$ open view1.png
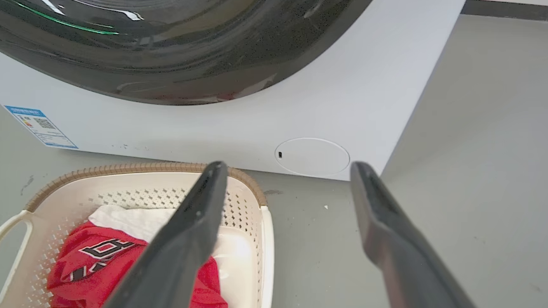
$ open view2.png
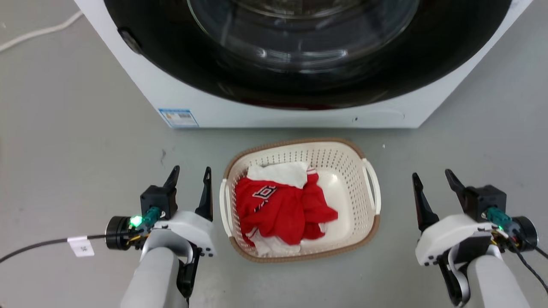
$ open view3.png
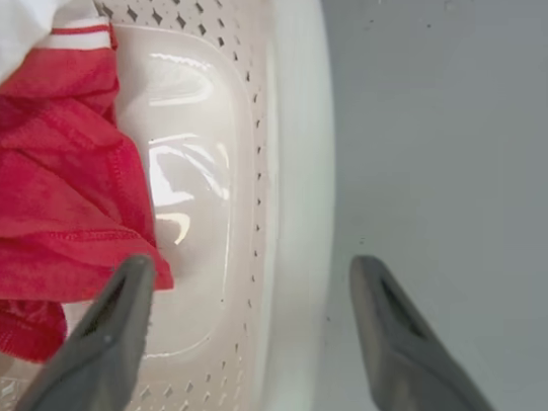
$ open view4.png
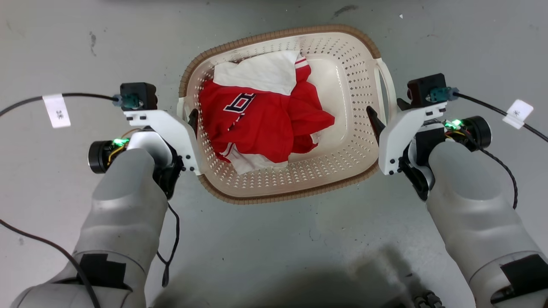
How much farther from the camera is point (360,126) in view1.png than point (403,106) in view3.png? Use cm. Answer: 12.6
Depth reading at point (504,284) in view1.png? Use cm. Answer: 45.4
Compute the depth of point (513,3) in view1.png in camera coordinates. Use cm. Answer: 81.0
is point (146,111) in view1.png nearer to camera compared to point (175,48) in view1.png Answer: nope
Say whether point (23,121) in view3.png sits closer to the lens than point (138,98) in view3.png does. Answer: yep
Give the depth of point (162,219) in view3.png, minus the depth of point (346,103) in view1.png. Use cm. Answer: -9.1
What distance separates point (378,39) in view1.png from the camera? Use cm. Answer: 29.3
